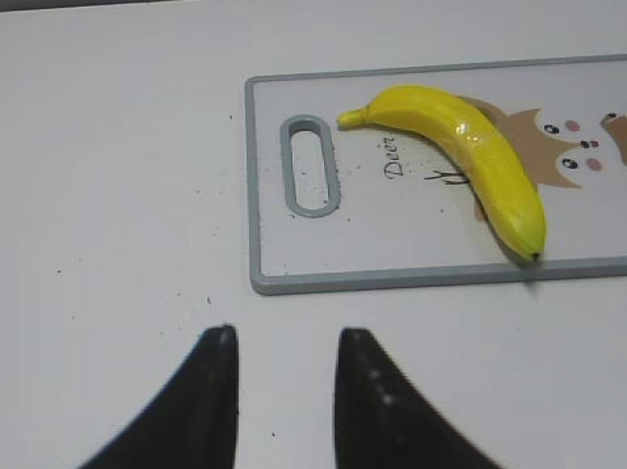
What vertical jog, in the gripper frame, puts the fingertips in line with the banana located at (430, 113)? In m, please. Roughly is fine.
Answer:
0.04 m down.
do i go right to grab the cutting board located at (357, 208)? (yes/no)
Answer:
Yes.
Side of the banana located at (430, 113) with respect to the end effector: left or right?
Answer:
Right.
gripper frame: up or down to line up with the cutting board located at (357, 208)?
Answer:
Down.
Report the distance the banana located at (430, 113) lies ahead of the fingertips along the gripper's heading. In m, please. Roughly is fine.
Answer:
About 0.36 m.
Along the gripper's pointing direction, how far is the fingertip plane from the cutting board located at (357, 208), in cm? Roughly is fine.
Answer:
About 31 cm.
